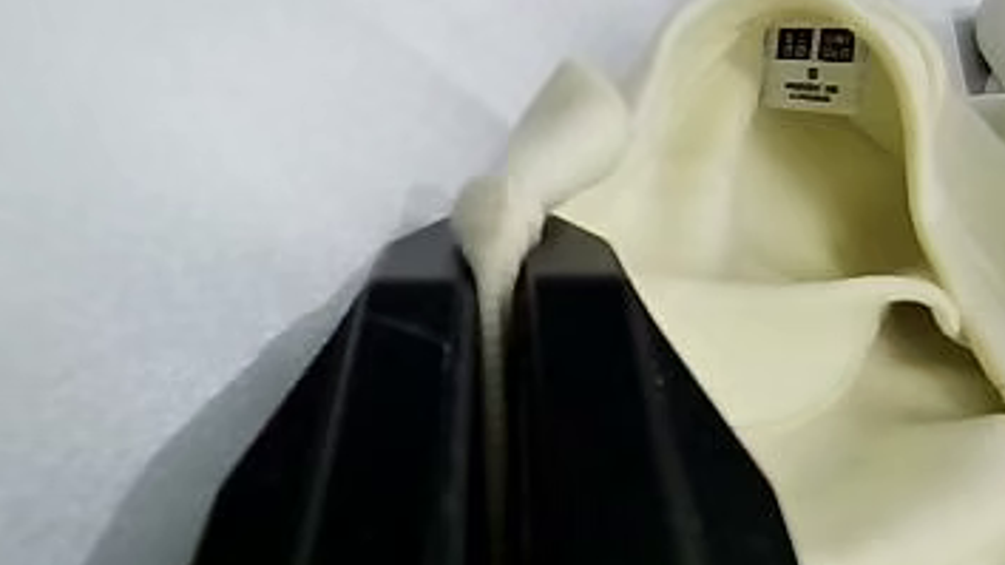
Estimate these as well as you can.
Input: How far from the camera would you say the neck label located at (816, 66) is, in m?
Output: Roughly 0.127 metres from the viewpoint.
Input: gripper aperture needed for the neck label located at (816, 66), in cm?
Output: It measures about 1.4 centimetres.
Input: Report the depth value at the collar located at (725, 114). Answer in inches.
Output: Close to 5.0 inches.
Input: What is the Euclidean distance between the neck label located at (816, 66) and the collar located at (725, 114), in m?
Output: ~0.016 metres
